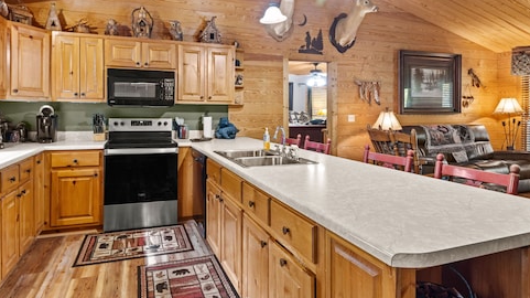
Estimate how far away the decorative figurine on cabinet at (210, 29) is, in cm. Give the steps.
Opposite edges: (213, 16), (213, 43)
Actual span ≈ 34.1 cm
Span in the image = 43 − 16 = 27 px
Focal length ≈ 330 px
Distance from the camera = focal length × actual span / span in the image = 330 × 34.1 / 27 = 416.8 cm
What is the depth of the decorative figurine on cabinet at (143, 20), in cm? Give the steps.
Opposite edges: (142, 6), (142, 37)
Actual span ≈ 37.0 cm
Span in the image = 37 − 6 = 31 px
Distance from the camera = focal length × actual span / span in the image = 330 × 37.0 / 31 = 393.9 cm
